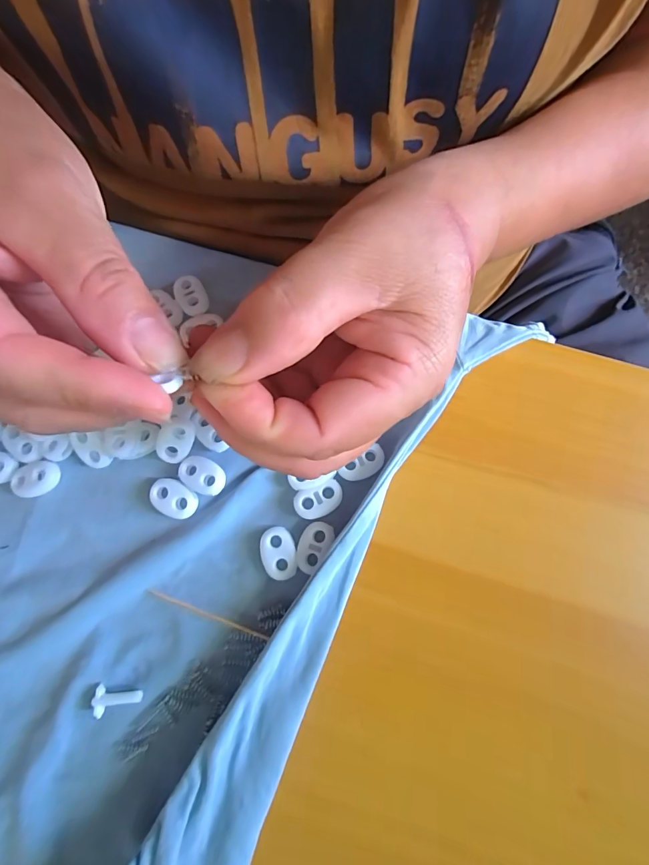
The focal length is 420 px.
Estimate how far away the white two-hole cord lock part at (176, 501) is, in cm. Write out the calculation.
Endpoints: (152, 484), (192, 515)
Real span ~ 2.2 cm
Apparent span = sqrt((192 - 152)**2 + (515 - 484)**2) = 51 px
Distance = focal length * real span / apparent span = 420 * 2.2 / 51 = 18.1 cm
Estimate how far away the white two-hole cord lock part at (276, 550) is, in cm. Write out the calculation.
Endpoints: (275, 526), (281, 581)
Real span ~ 2.4 cm
Apparent span = sqrt((281 - 275)**2 + (581 - 526)**2) = 55 px
Distance = focal length * real span / apparent span = 420 * 2.4 / 55 = 18.3 cm
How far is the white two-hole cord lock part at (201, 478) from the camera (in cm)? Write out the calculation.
Endpoints: (177, 475), (225, 475)
Real span ~ 2.1 cm
Apparent span = 225 - 177 = 48 px
Distance = focal length * real span / apparent span = 420 * 2.1 / 48 = 18.4 cm
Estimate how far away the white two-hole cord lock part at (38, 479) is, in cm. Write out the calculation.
Endpoints: (10, 488), (60, 470)
Real span ~ 2.4 cm
Apparent span = sqrt((60 - 10)**2 + (488 - 470)**2) = 53 px
Distance = focal length * real span / apparent span = 420 * 2.4 / 53 = 19.0 cm
